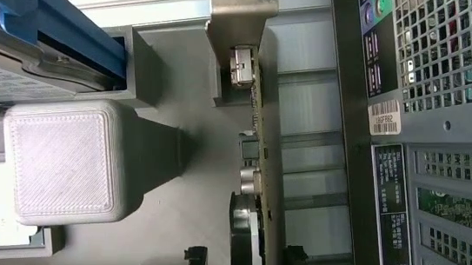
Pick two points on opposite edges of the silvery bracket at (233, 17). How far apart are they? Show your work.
True size ≈ 1.8 cm
Endpoints: (210, 18), (273, 17)
Size in pixels = √((273 - 210)² + (18 - 17)²) = 63 px
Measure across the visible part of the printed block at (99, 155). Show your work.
True size ≈ 2.9 cm
Endpoints: (96, 100), (103, 222)
Size in pixels = √((103 - 96)² + (222 - 100)²) = 122 px
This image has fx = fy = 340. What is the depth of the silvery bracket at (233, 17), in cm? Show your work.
Distance = focal length × true size / size in pixels = 340 × 1.8 / 63 = 9.7 cm
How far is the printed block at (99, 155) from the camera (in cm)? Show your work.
Distance = focal length × true size / size in pixels = 340 × 2.9 / 122 = 8.1 cm
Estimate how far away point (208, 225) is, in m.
0.220
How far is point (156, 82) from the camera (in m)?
0.214
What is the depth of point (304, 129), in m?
0.221
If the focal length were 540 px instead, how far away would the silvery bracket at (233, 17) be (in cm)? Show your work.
Distance = focal length × true size / size in pixels = 540 × 1.8 / 63 = 15.4 cm
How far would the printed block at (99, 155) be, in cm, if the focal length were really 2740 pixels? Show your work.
Distance = focal length × true size / size in pixels = 2740 × 2.9 / 122 = 65.1 cm
